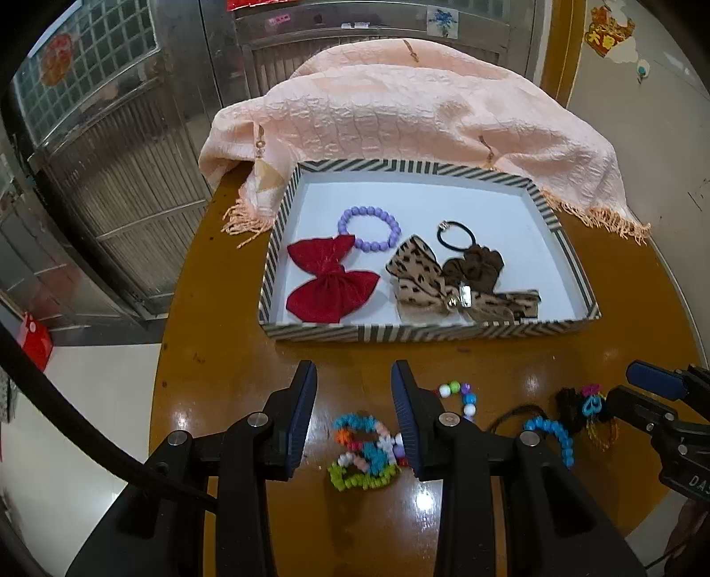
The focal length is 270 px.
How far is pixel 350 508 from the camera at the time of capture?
0.159 m

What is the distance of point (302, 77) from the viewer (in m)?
0.358

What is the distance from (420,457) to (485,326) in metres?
0.156

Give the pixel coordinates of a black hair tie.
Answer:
(453,233)

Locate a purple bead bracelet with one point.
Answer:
(368, 229)

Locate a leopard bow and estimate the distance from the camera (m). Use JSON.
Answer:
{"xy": [426, 284], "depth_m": 0.227}

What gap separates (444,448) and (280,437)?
4.9cm

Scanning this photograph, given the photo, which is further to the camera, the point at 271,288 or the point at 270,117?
the point at 270,117

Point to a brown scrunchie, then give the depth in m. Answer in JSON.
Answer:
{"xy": [475, 266], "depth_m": 0.238}

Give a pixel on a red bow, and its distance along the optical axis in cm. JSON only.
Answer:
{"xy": [329, 280], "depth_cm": 23.7}

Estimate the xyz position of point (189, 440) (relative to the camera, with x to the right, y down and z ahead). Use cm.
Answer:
(-5.1, 4.3, 6.4)

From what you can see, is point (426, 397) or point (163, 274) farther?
point (163, 274)

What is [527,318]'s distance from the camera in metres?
0.210

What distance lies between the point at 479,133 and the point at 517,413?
397mm

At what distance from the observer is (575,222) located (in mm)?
325

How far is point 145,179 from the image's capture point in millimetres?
597

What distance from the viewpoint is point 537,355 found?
21.8 cm

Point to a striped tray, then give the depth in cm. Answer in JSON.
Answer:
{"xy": [311, 332], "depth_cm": 20.8}

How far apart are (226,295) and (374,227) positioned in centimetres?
17.8

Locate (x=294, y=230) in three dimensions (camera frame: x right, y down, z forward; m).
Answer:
(-0.069, -0.077, 0.296)

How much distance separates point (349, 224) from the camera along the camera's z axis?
0.990 feet

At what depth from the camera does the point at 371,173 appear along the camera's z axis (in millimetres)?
330

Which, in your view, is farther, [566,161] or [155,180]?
[155,180]
